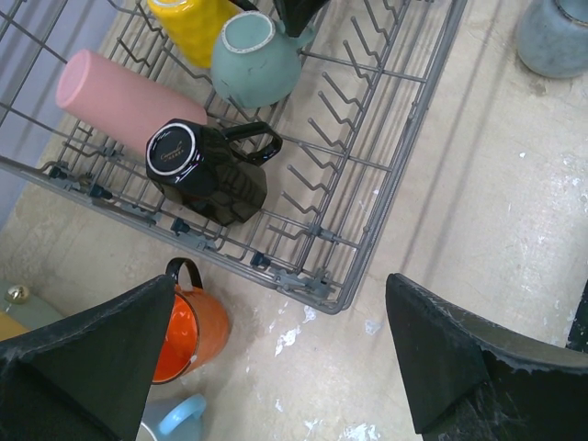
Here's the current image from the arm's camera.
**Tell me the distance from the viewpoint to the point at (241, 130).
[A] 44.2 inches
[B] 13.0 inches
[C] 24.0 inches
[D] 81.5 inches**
[B] 13.0 inches

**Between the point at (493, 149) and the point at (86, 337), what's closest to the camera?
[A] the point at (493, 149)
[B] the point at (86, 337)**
[B] the point at (86, 337)

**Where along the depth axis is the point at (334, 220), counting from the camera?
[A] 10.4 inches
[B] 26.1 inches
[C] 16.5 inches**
[C] 16.5 inches

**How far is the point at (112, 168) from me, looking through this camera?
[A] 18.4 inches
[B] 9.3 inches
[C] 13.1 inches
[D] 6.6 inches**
[A] 18.4 inches

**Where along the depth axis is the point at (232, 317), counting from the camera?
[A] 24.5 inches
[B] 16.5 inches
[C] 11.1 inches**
[B] 16.5 inches

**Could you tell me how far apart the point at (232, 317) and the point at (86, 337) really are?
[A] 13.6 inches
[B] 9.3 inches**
[A] 13.6 inches

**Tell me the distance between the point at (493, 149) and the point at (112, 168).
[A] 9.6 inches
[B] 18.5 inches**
[B] 18.5 inches

